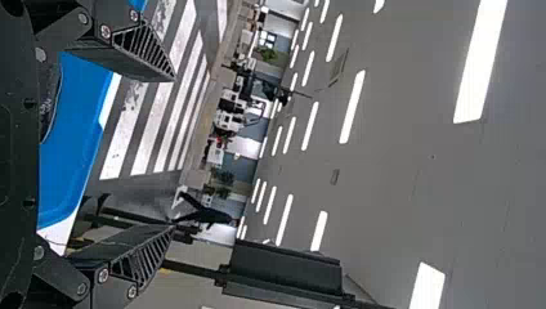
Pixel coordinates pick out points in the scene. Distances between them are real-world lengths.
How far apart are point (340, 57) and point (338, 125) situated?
184.1cm

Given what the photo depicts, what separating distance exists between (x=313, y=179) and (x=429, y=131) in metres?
3.03

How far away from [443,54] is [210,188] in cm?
956.4

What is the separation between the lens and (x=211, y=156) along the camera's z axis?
8952 millimetres

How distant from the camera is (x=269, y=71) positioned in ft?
36.31

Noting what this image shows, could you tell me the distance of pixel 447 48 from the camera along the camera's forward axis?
2677 mm

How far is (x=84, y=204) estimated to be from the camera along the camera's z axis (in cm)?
207.7

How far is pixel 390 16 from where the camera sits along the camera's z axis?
417.5 cm

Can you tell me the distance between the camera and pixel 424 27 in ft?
10.41

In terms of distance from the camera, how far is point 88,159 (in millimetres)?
347

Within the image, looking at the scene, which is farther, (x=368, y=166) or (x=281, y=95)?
(x=281, y=95)

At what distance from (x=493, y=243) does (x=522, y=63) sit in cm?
121.0

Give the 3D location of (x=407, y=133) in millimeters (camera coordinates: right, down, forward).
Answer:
(1403, -210, 2903)

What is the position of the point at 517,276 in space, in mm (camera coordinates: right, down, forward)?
(1333, 674, 1513)

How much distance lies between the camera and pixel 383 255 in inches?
106.69

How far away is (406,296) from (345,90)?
12.207ft

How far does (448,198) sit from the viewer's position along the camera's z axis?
2.13 m

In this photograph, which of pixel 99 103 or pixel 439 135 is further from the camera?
pixel 439 135

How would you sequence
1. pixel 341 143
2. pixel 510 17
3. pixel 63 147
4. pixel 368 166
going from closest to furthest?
1. pixel 63 147
2. pixel 510 17
3. pixel 368 166
4. pixel 341 143

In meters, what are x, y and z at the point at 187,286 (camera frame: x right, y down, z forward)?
(-0.681, 1.057, 2.194)

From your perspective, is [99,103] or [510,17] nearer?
[99,103]

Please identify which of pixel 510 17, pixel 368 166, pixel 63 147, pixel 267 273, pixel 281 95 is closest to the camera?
pixel 63 147

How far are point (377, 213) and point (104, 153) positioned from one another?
2.70 metres
